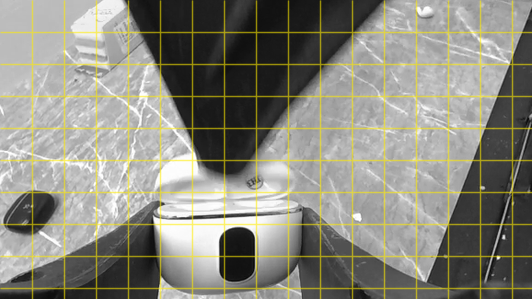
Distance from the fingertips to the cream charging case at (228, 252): 1.3 in.
